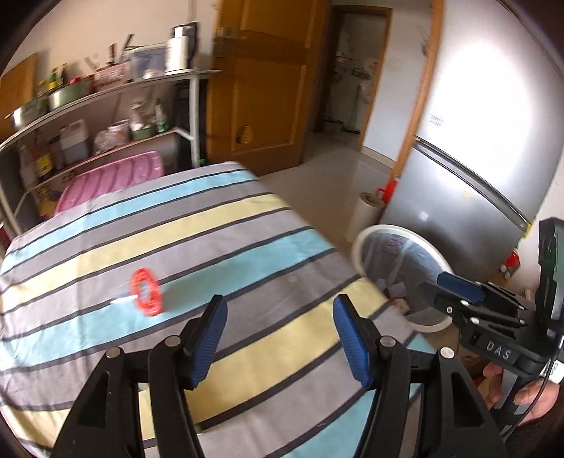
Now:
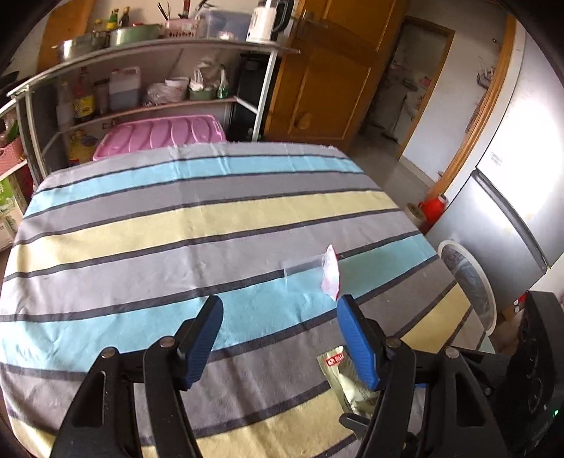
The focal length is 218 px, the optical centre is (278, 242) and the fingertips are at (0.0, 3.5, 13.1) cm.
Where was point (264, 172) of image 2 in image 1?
[143, 209]
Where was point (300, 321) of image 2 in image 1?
[130, 333]
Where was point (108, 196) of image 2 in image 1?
[43, 253]
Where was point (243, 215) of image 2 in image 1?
[113, 253]
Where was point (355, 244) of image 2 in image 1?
[200, 260]
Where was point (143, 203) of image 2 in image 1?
[60, 255]
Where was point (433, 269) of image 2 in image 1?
[310, 271]
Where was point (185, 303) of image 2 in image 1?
[71, 321]
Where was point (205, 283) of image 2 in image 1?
[82, 307]
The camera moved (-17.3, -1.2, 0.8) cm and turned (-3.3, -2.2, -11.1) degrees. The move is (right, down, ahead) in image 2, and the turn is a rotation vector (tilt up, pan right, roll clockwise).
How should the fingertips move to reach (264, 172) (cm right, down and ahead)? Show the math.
Match in image 1: (143, 209)
Lens distortion: too large to triangulate
Estimated depth ~ 29.6 cm
Right of the camera ~ -2.0 cm
Down from the camera ~ -9.9 cm
Offset = (right, down, depth) - fingertips = (-2.0, -9.9, 29.6) - (0.0, 3.5, 13.1) = (-2.0, -13.4, 16.5) cm
Would closing now pinch that exact spot? no
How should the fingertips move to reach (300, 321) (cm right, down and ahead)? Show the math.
Match in image 1: (130, 333)
Lens distortion: too large to triangulate
Estimated depth ~ 16.6 cm
Right of the camera ~ 1.7 cm
Down from the camera ~ 6.4 cm
Offset = (right, down, depth) - fingertips = (1.7, 6.4, 16.6) - (0.0, 3.5, 13.1) = (1.7, 2.9, 3.5) cm
Would closing now pinch that exact spot? no
